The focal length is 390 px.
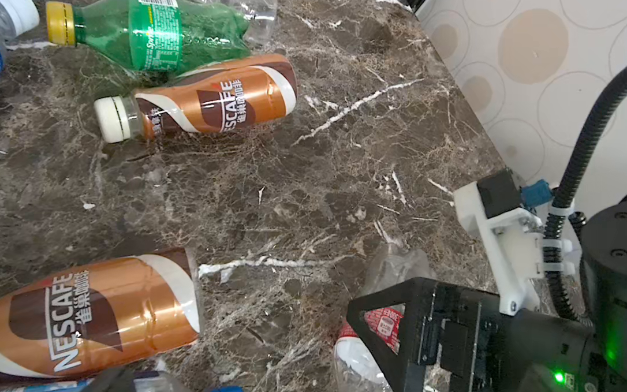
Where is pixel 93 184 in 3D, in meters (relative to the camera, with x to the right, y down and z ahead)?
(-0.166, -0.009, 0.299)

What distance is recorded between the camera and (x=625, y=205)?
0.176 meters

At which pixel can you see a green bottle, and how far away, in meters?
(160, 31), 0.318 meters

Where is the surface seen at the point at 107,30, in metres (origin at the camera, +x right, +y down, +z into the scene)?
(-0.164, -0.124, 0.307)

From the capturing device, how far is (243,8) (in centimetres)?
39.1

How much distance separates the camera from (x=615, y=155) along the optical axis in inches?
20.69

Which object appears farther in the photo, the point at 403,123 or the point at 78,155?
the point at 403,123

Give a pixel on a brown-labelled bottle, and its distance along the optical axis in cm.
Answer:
(45, 320), 20.7 cm

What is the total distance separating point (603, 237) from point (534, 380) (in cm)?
10.8

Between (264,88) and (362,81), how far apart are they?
0.203m

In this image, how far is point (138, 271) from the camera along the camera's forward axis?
0.759 feet

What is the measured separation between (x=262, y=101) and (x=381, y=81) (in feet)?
0.777

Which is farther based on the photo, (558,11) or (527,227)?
(558,11)

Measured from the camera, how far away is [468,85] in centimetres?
67.5

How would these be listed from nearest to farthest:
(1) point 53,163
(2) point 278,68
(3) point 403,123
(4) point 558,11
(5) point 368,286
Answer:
(1) point 53,163, (2) point 278,68, (5) point 368,286, (3) point 403,123, (4) point 558,11

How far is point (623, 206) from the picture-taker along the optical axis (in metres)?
0.176

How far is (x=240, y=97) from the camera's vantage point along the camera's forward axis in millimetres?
329

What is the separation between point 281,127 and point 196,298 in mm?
212

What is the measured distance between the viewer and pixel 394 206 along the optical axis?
0.432m
